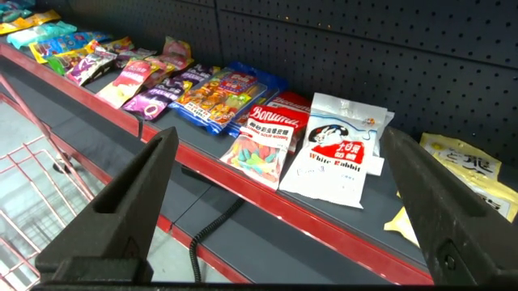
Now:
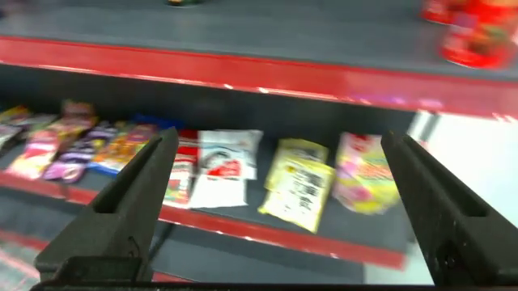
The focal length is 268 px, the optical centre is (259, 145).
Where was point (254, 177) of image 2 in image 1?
[379, 172]
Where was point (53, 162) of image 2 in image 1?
[138, 94]
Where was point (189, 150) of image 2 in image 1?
[295, 115]
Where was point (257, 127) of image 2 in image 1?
[388, 106]
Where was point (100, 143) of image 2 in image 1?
[189, 85]
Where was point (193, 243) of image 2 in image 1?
[257, 232]
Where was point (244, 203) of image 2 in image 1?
[358, 205]
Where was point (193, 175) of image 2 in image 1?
[291, 147]
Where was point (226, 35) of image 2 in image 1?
out of view
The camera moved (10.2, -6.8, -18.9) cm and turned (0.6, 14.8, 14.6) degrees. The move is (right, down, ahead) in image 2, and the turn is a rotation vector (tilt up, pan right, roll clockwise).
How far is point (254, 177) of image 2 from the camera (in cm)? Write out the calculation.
In image 1: (379, 172)
Lens distortion: small
Corrected for the turn = (379, 172) rotated by (-0.6, -14.8, -14.6) degrees = (307, 152)
Disparity in x = 307 − 254 = 53 px
Pixels from centre = 307 − 259 = 48 px
Depth = (focal length × move right − pixels from centre × move ahead) / disparity = (268 × 10.2 − 48 × (-18.9)) / 53 = (2733.6 − (-907.2)) / 53 = 3640.8 / 53 = 68.7 cm
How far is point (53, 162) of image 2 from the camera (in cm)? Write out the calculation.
In image 1: (138, 94)
Lens distortion: small
Corrected for the turn = (138, 94) rotated by (-0.6, -14.8, -14.6) degrees = (31, 136)
Disparity in y = 136 − 162 = -26 px
Pixels from centre = 136 − 145 = -9 px
Depth = (focal length × move down − pixels from centre × move ahead) / disparity = (268 × (-6.8) − (-9) × (-18.9)) / (-26) = (-1822.4 − 170.1) / (-26) = -1992.5 / (-26) = 76.6 cm
